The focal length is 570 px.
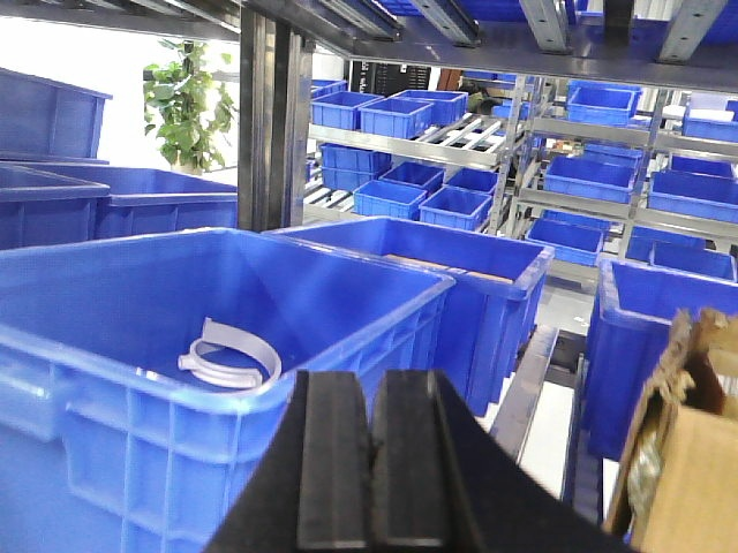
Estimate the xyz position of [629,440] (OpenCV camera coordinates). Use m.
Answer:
(0.157, 0.111, 0.346)

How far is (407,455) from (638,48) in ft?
2.980

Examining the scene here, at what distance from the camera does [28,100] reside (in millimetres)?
1150

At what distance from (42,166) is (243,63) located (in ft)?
1.386

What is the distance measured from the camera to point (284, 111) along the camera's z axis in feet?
3.181

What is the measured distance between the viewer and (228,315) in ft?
2.465

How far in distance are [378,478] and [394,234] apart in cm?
104.3

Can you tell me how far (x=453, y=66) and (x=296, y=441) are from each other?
92.6cm

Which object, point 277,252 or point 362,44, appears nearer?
point 277,252

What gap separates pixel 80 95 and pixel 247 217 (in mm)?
534

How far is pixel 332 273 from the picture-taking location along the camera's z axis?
0.692 meters

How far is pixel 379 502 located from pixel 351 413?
0.84 inches

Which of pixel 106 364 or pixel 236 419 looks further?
pixel 106 364

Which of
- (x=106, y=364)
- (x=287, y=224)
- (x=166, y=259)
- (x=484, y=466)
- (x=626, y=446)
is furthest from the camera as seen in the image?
(x=287, y=224)

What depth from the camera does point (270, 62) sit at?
95.5 centimetres

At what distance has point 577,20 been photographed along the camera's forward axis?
85.1 centimetres

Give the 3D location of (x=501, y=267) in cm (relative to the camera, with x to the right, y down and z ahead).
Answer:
(24.5, 2.3, 105.0)

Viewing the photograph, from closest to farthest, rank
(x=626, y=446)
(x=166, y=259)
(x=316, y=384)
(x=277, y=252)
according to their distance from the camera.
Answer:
(x=316, y=384) < (x=626, y=446) < (x=166, y=259) < (x=277, y=252)

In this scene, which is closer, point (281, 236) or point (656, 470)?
point (656, 470)

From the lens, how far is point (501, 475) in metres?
0.081

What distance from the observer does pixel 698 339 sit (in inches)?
21.22

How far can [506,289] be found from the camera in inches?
25.50

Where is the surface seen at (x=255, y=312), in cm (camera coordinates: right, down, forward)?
(-14.4, 7.4, 74.2)
